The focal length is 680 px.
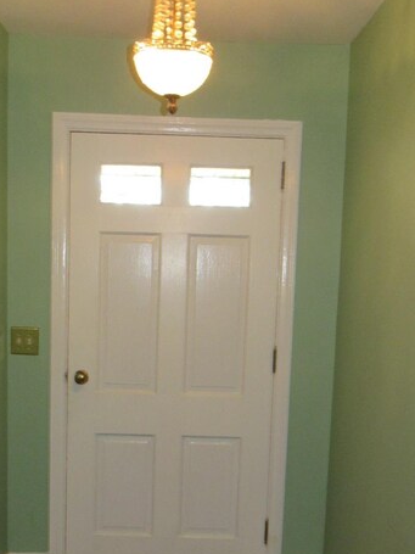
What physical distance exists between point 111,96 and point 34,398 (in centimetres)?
137

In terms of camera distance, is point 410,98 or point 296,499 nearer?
point 410,98

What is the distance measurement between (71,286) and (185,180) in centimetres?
68

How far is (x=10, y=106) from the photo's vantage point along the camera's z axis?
3033 millimetres

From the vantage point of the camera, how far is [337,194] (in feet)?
10.2

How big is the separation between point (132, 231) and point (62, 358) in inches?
25.3

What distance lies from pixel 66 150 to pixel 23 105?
26cm

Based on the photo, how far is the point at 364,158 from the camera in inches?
109

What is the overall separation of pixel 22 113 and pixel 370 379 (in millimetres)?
1838

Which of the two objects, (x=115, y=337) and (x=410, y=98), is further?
(x=115, y=337)

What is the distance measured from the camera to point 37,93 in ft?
9.96

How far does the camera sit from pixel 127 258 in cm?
305

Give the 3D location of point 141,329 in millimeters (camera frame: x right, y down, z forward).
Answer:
(-296, 237, 3053)

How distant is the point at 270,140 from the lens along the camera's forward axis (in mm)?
3101

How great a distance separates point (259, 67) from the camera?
10.1ft

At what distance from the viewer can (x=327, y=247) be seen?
310cm

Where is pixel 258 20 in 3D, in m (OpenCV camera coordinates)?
(0.19, -0.98, 2.81)

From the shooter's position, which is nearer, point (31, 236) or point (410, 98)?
point (410, 98)

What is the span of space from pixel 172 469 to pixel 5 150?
1.59 meters

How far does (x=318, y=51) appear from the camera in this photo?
3091 millimetres

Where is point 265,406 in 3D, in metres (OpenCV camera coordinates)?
(0.27, 0.59, 3.08)
